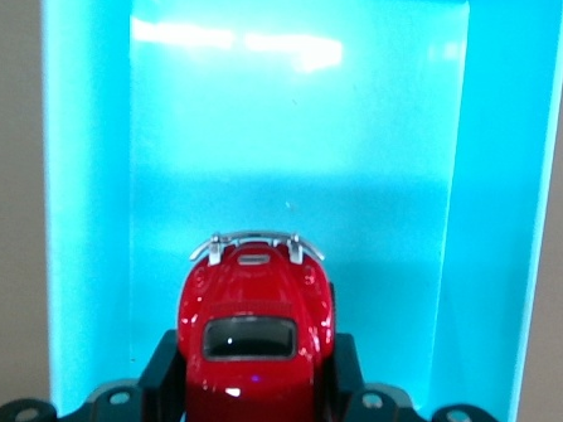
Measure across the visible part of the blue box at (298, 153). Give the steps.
Physical size ≈ 24.2 cm
Opposite edges: (45, 145), (551, 162)
Size in pixels = sqrt((551 - 45)^2 + (162 - 145)^2) = 506 px
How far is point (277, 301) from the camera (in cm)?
13.4
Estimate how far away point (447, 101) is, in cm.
33.0
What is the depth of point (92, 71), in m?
0.258
